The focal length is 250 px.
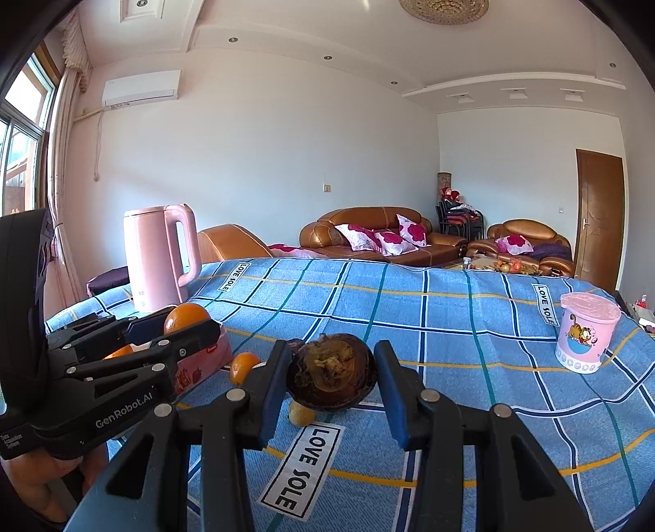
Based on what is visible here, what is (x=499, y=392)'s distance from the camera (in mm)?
200

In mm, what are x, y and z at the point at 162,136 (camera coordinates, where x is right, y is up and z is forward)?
(-1574, 1364, 1669)

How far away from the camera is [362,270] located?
0.471 meters

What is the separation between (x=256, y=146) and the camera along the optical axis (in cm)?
224.4

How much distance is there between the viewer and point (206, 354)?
25.5 centimetres

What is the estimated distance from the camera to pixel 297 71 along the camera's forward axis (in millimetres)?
2206

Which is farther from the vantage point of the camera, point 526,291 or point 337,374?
point 526,291

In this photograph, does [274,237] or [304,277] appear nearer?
[304,277]

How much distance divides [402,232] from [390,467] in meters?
3.019

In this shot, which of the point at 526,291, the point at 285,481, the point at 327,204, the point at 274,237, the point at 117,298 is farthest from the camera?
the point at 327,204

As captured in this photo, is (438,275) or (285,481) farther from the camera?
(438,275)

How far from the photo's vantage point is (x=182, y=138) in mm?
1798

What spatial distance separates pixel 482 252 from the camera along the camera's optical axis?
9.287 ft

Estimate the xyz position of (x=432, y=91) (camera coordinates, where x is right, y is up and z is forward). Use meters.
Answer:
(1.579, 2.954, 2.815)

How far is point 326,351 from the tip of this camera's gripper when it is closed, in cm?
2.5

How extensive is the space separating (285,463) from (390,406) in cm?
13.3

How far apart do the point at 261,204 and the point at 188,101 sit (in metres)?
1.408

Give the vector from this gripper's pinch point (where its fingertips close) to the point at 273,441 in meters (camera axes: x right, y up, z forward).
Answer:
(-0.048, -0.097, 0.046)

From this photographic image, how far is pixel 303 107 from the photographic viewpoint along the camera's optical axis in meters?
2.395

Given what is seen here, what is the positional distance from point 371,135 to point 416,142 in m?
1.064

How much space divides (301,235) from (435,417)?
2728mm

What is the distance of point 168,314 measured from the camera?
16.5 centimetres

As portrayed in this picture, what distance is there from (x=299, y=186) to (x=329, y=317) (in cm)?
252.7

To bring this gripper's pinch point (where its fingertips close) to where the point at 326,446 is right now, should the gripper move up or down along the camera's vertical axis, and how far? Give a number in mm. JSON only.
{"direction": "down", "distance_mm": 98}

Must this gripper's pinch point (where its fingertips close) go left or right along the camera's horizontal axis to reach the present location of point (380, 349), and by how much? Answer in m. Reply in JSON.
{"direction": "right", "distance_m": 0.021}

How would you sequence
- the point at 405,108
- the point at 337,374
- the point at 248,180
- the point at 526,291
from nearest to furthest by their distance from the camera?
the point at 337,374 < the point at 526,291 < the point at 248,180 < the point at 405,108

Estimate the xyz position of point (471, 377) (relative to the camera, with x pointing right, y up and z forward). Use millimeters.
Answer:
(156, -106, 232)
